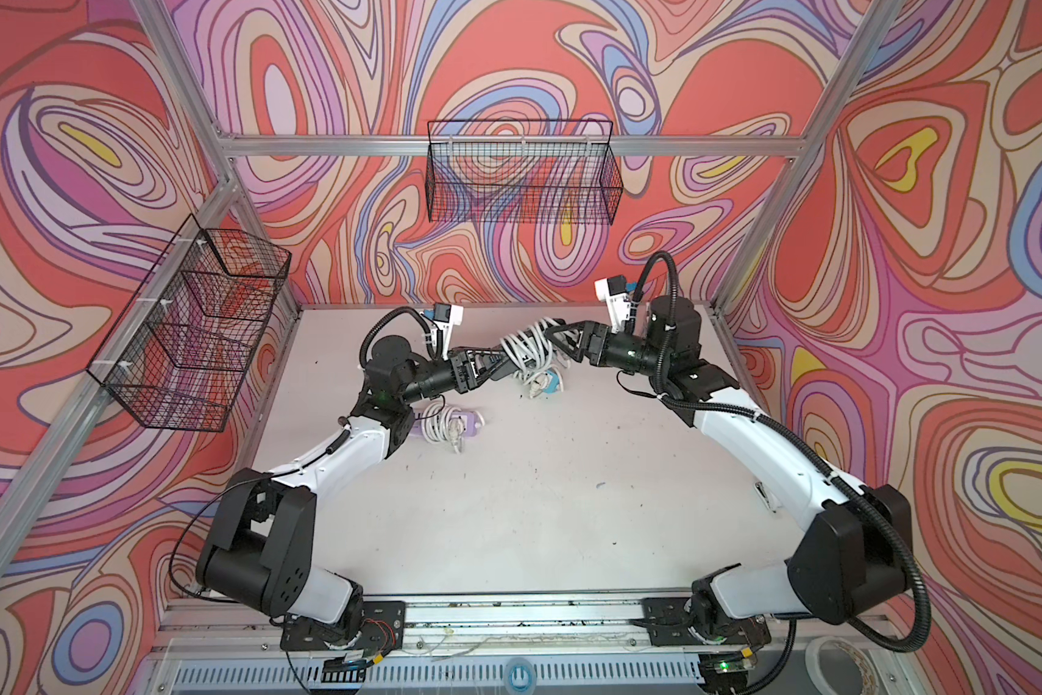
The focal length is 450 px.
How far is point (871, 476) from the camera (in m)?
0.770
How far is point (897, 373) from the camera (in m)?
0.720
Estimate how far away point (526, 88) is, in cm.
85.7
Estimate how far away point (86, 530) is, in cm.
62.1
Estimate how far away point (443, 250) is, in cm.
113.6
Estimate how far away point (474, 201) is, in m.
1.029
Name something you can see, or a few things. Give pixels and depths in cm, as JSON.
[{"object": "aluminium frame", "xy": [13, 520], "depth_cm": 49.8}, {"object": "aluminium base rail", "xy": [551, 646], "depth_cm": 73.8}]
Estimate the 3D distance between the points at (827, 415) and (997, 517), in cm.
30.4
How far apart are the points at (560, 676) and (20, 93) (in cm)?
107.9
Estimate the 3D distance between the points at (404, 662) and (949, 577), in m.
0.824
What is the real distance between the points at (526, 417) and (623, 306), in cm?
39.5
